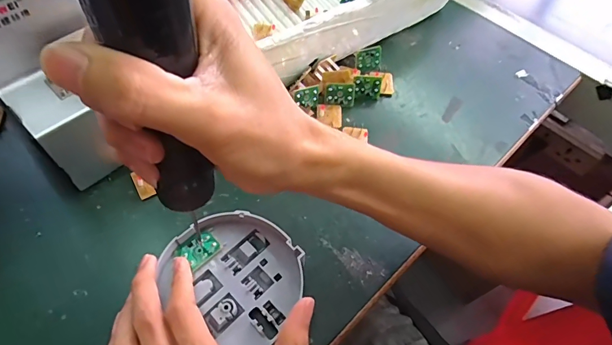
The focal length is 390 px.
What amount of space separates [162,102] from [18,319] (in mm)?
242

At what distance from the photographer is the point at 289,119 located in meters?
0.18

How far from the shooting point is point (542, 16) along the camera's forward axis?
1.05 meters

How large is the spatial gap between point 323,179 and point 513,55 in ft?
1.20

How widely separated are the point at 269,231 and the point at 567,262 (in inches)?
8.05

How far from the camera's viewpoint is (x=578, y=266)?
0.814ft

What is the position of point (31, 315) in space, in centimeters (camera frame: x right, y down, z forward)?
(-19.5, 10.2, 27.5)

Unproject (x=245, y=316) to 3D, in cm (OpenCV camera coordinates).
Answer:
(-4.2, 10.1, 27.0)

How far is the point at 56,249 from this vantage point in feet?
0.99

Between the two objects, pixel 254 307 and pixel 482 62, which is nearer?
pixel 254 307

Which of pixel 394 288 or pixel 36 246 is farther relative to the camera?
pixel 394 288

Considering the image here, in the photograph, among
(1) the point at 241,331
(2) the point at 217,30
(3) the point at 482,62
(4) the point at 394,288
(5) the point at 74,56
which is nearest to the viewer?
(5) the point at 74,56

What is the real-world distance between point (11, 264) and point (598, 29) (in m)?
1.23

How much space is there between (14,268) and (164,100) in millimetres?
251

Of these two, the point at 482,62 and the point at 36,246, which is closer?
the point at 36,246

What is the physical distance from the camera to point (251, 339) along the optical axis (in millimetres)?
261

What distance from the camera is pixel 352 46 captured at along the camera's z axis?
420mm

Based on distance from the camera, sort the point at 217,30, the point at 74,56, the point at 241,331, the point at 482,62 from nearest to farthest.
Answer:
the point at 74,56, the point at 217,30, the point at 241,331, the point at 482,62

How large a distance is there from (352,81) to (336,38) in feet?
0.15

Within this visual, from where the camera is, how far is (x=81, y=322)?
10.72 inches

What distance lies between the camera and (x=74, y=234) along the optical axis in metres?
0.31

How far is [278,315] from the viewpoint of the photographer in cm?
27.6

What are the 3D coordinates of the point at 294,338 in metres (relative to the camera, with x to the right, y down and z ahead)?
(-0.007, 0.105, 0.244)
